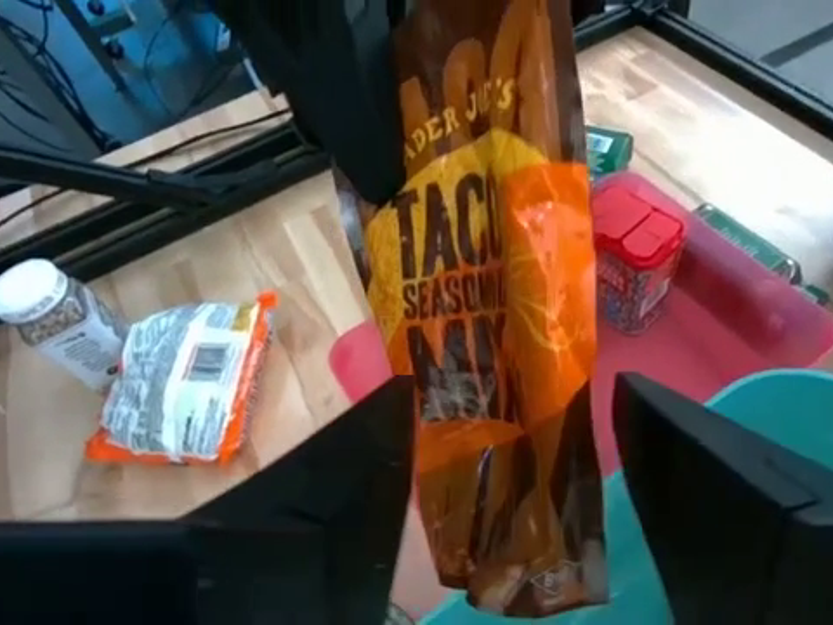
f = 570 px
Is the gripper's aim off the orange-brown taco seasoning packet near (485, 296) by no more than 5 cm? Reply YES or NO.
YES
